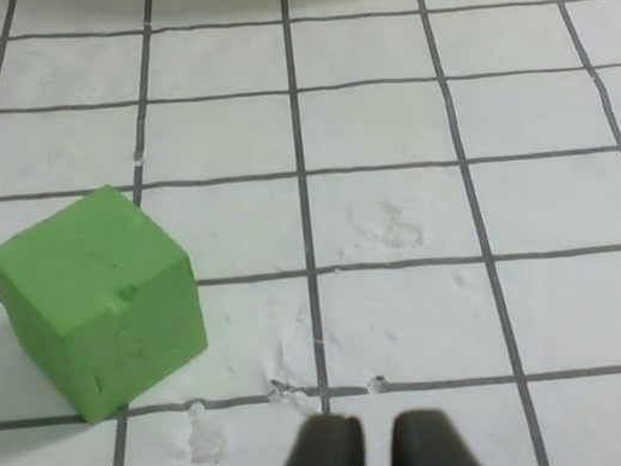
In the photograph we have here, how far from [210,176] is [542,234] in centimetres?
9.1

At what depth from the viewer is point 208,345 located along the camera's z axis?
258mm

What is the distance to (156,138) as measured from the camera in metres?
0.31

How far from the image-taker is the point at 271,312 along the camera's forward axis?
26.5 centimetres

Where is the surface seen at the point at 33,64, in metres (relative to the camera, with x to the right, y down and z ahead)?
(-0.087, -0.053, 0.340)

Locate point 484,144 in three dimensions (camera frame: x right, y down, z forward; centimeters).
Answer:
(4.9, -2.5, 30.6)

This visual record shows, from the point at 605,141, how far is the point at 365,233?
0.249 ft

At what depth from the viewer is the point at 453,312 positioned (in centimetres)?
26.2

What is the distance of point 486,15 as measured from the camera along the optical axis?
351 mm

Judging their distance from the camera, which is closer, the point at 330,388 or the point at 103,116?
the point at 330,388

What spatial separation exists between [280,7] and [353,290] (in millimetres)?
127

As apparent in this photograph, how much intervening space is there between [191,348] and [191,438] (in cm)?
2.2

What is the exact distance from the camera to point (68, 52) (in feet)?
1.13

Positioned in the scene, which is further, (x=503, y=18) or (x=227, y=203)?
(x=503, y=18)

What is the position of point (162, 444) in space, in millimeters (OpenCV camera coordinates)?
(-32, 46, 239)

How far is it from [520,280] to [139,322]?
95mm

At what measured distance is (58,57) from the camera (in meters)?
0.34

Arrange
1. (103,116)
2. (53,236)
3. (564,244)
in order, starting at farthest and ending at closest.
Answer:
(103,116) → (564,244) → (53,236)

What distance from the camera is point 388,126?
0.31 m

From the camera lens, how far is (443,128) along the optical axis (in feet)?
1.02

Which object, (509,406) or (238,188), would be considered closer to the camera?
(509,406)

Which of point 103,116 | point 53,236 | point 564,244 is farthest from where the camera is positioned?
point 103,116

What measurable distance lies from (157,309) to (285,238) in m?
0.06
